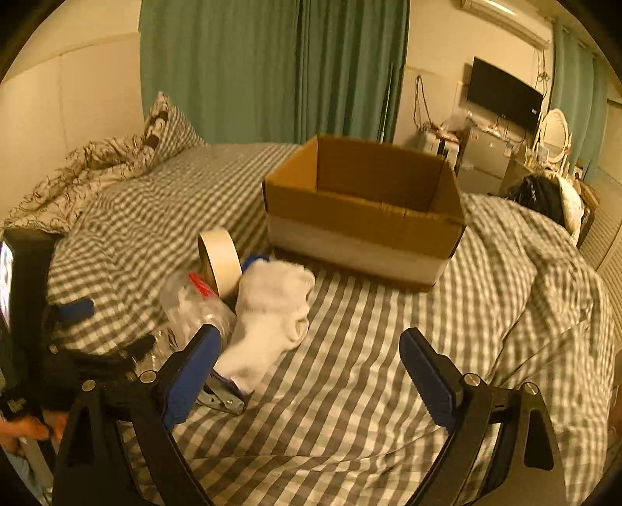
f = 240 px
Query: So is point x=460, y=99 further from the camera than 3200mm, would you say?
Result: no
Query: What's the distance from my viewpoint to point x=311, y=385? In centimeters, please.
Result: 18.8cm
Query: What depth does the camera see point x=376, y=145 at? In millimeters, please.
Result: 326mm
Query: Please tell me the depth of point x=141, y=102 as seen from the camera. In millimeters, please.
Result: 547mm
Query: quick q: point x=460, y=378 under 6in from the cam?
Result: yes
